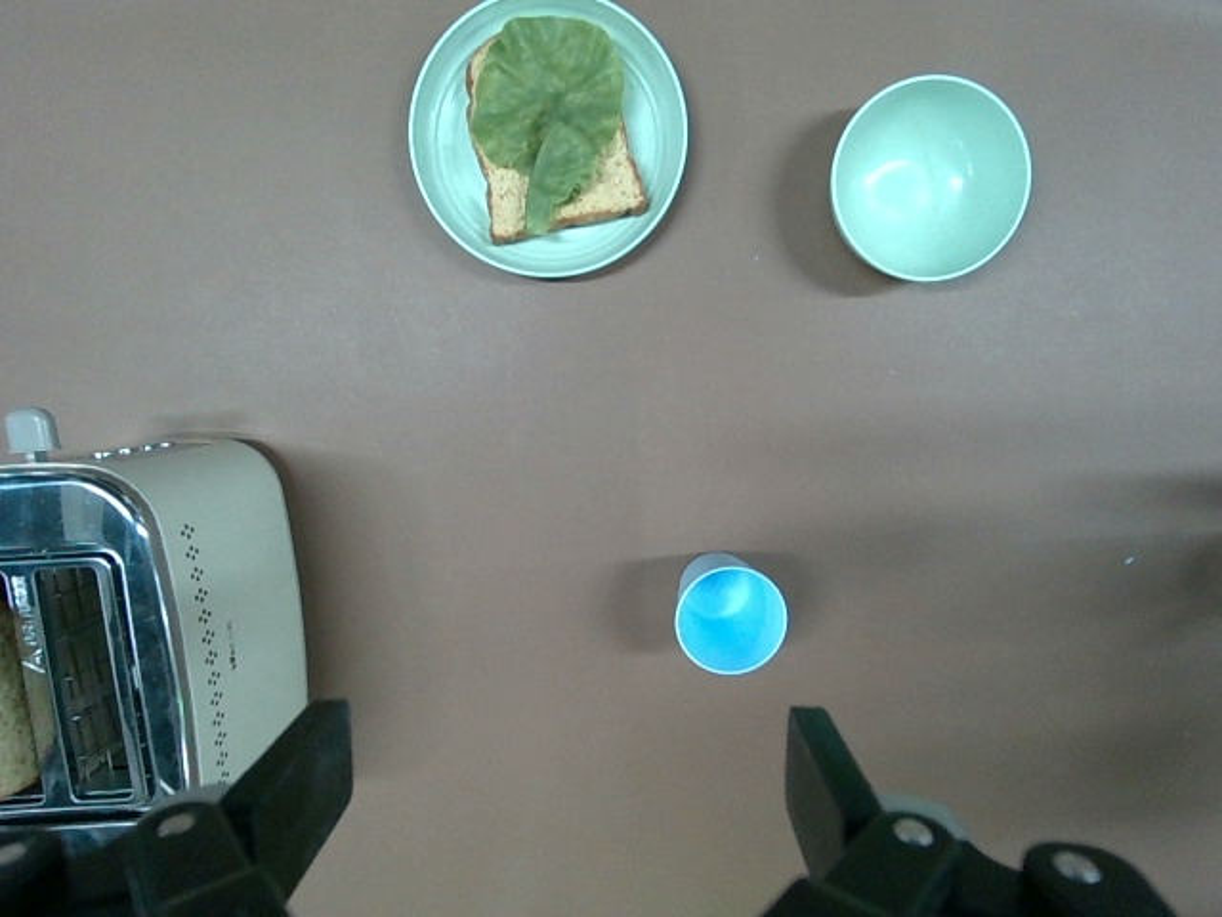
<question>Which side, right or left, should the arm veer to avoid clipping the toaster?
[A] right
[B] left</question>
<answer>A</answer>
<question>Slicing the image top to bottom at a point between the toaster and the blue cup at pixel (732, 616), would the blue cup be in the right or left half?
[A] right
[B] left</question>
<answer>A</answer>
<question>A card covers exactly one half of the image, right or left. Which half must it be if the pale green bowl at pixel (930, 163) is showing?
[A] right
[B] left</question>
<answer>B</answer>
